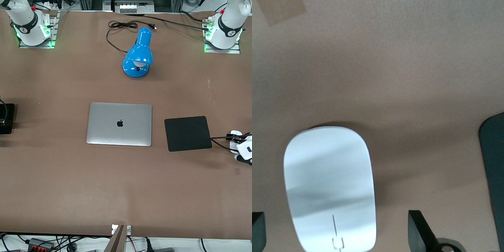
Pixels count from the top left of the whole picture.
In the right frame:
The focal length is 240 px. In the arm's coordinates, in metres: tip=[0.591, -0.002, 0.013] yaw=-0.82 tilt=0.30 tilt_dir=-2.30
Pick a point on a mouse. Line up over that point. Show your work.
Mouse: pixel (330, 198)
Spot straight below the gripper: (338, 205)
Error right in the image ≈ -0.005 m
Error up in the image ≈ 0.008 m
Image right, in the arm's axes = (cos(yaw), sin(yaw)) = (cos(-0.82), sin(-0.82)) = (0.682, -0.731)
Image up, in the arm's axes = (-sin(yaw), cos(yaw)) = (0.731, 0.682)
Move = error right × image right + error up × image up = -0.005 × (0.682, -0.731) + 0.008 × (0.731, 0.682) = (0.002, 0.009) m
New position = tip + move = (0.591, -0.002) + (0.002, 0.009) = (0.593, 0.007) m
Length of the move = √(0.002² + 0.009²) = 0.009 m
Lined up before the move (within 0.02 m)? 0.009 < 0.02, so yes
